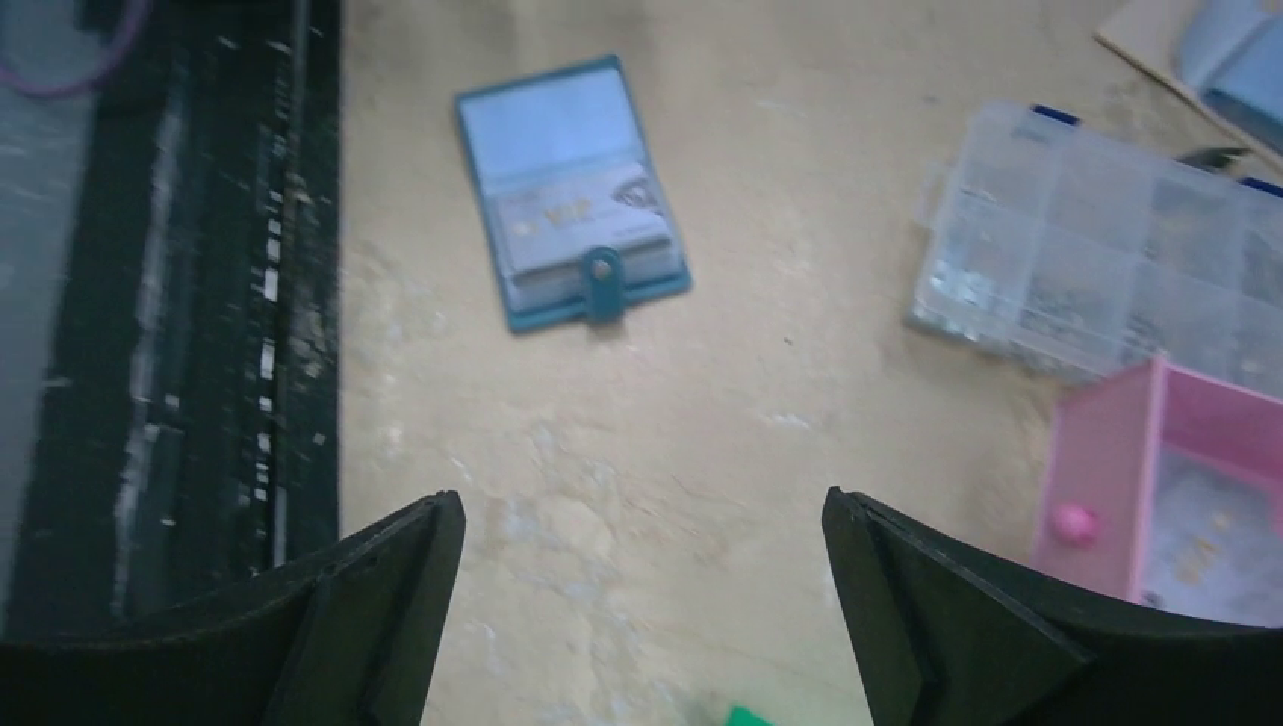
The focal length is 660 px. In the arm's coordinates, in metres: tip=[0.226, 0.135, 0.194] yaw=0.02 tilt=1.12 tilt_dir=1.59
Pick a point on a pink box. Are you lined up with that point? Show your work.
Pink box: pixel (1129, 480)
Going straight down, the gripper lands at: (639, 587)
Gap right in the image ≈ 0.207 m
Gap up in the image ≈ 0.037 m
Image right, in the arm's axes = (cos(yaw), sin(yaw)) = (cos(0.02), sin(0.02)) = (1.000, 0.020)
Image up, in the arm's axes = (-sin(yaw), cos(yaw)) = (-0.020, 1.000)
Move = gap right · image right + gap up · image up = 0.207 · (1.000, 0.020) + 0.037 · (-0.020, 1.000) = (0.206, 0.041) m
Target = tip + move = (0.226, 0.135) + (0.206, 0.041) = (0.432, 0.176) m
Length of the move = √(0.206² + 0.041²) = 0.210 m
Lined up (within 0.02 m)? 0.210 ≥ 0.02, so no
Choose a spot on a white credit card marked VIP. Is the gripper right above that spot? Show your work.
White credit card marked VIP: pixel (595, 210)
Going straight down, the gripper lands at: (639, 587)
Gap right in the image ≈ -0.025 m
Gap up in the image ≈ 0.199 m
Image right, in the arm's axes = (cos(yaw), sin(yaw)) = (cos(0.02), sin(0.02)) = (1.000, 0.020)
Image up, in the arm's axes = (-sin(yaw), cos(yaw)) = (-0.020, 1.000)
Move = gap right · image right + gap up · image up = -0.025 · (1.000, 0.020) + 0.199 · (-0.020, 1.000) = (-0.029, 0.199) m
Target = tip + move = (0.226, 0.135) + (-0.029, 0.199) = (0.197, 0.334) m
Length of the move = √((-0.029)² + 0.199²) = 0.201 m
Lined up (within 0.02 m)? 0.201 ≥ 0.02, so no
